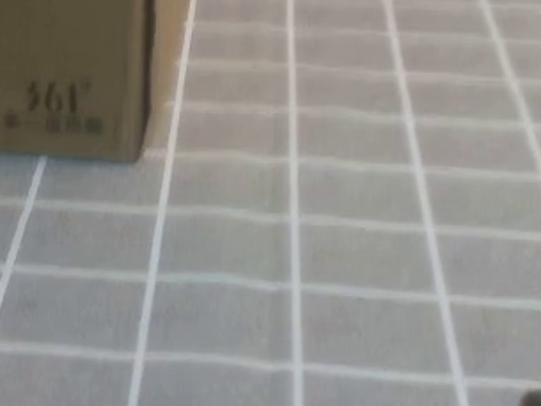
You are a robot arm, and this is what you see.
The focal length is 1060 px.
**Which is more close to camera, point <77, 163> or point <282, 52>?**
Point <77, 163> is nearer the lens.

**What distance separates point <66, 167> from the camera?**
Roughly 402 mm from the viewpoint.

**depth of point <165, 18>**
It's 416 mm away.

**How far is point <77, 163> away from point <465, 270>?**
Somewhere around 149 mm.

